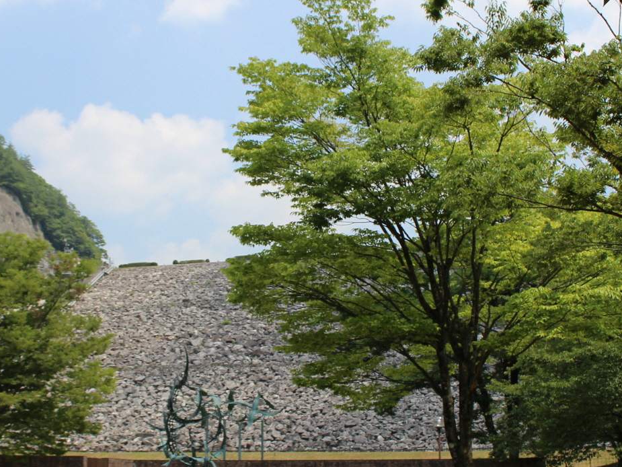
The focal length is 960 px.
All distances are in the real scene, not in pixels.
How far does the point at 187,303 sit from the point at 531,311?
51.6 meters

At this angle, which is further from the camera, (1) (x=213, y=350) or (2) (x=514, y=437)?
(1) (x=213, y=350)

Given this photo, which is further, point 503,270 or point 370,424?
point 370,424

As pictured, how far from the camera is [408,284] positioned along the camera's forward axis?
19.5m

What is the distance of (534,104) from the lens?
1337 centimetres

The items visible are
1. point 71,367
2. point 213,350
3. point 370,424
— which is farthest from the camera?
point 213,350

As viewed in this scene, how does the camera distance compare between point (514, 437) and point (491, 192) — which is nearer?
point (491, 192)

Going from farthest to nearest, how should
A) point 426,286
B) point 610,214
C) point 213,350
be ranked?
point 213,350
point 426,286
point 610,214

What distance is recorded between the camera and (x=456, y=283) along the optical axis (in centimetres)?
1967

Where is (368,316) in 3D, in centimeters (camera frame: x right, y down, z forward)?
(103, 149, 1716)

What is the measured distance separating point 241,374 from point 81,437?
31.0 feet

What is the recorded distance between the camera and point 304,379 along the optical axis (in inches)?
721

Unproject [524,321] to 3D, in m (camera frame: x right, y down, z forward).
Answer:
(3.68, 1.53, 16.62)

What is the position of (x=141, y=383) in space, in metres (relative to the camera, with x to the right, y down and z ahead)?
(-9.48, 8.37, 53.01)

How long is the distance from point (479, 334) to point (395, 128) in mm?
6720

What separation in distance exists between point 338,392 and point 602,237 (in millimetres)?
7299

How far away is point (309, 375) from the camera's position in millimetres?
18059

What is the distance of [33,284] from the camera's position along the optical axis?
99.8ft

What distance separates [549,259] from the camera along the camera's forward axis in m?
15.6

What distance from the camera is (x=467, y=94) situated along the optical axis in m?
13.7

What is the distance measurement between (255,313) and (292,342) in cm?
90

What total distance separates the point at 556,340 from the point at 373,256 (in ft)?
49.4

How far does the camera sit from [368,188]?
15853 mm
